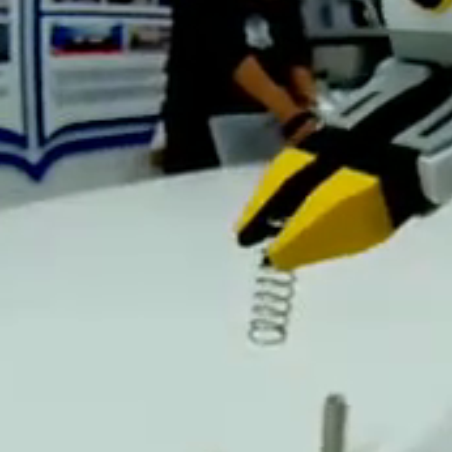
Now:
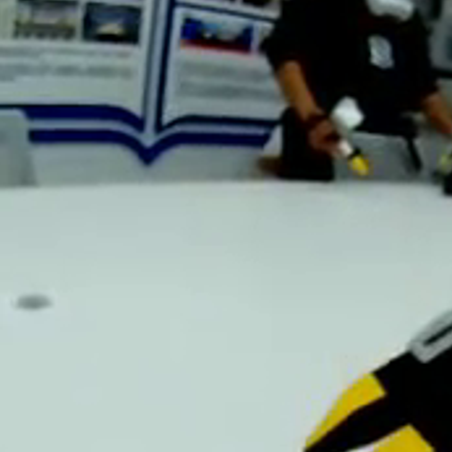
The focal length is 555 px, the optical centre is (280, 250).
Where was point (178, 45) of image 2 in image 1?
[50, 55]
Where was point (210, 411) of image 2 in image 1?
[107, 441]
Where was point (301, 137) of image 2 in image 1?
[184, 128]
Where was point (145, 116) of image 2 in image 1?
[26, 132]
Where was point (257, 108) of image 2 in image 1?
[136, 106]
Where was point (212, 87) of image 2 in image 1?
[89, 92]
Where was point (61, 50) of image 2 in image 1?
out of view
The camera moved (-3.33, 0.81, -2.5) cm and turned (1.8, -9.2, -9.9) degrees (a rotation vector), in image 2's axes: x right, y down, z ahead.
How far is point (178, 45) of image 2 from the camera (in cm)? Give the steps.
Same point in image 1: (50, 55)
Lens distortion: too large to triangulate
Depth ≈ 231.3 cm
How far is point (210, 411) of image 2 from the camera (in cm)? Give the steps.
Same point in image 1: (107, 441)
Lens distortion: too large to triangulate
Depth ≈ 40.7 cm
